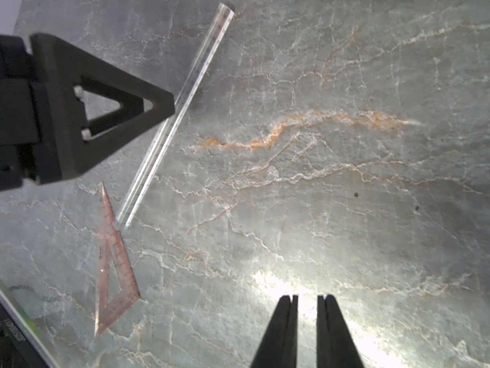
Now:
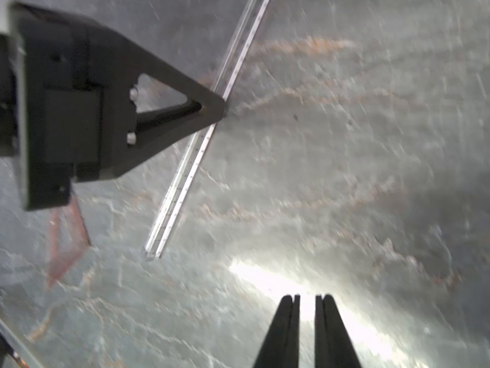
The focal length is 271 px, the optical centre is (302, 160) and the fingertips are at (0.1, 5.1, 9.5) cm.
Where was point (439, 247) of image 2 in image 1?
out of view
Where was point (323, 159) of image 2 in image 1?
[387, 244]
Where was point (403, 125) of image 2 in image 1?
[478, 218]
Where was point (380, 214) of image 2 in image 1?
[453, 312]
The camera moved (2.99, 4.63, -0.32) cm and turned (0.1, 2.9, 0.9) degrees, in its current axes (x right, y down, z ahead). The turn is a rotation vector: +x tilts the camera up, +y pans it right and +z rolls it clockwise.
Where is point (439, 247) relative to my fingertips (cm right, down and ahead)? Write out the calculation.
Match in image 1: out of view, so can't triangulate
Depth by eye: about 14.0 cm
Right of the camera: about 7.1 cm
Down from the camera: about 4.2 cm
From the fingertips = (right, down, depth) - fingertips = (7.1, 4.2, 14.0) - (0.1, 5.1, 9.5) = (7.0, -0.9, 4.5) cm
Would the fingertips close on that exact spot? no
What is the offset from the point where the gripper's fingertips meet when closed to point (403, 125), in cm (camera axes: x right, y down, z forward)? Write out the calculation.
Match in image 1: (478, 218)
Lens distortion: small
With the camera's turn undone = (478, 218) rotated by (-0.1, -2.9, -0.9) degrees = (460, 214)
Disparity in y = 214 - 125 = 89 px
Pixels from centre = 214 - 160 = 54 px
Depth = (focal length * move down - pixels from centre * move ahead) / disparity = (271 * 4.63 - 54 * (-0.32)) / 89 = (1254.73 - (-17.28)) / 89 = 1272.01 / 89 = 14.3 cm
Right of the camera: about 5.4 cm
Down from the camera: about -1.7 cm
From the fingertips = (right, down, depth) - fingertips = (5.4, -1.7, 14.3) - (0.1, 5.1, 9.5) = (5.3, -6.8, 4.8) cm
Would the fingertips close on that exact spot? no
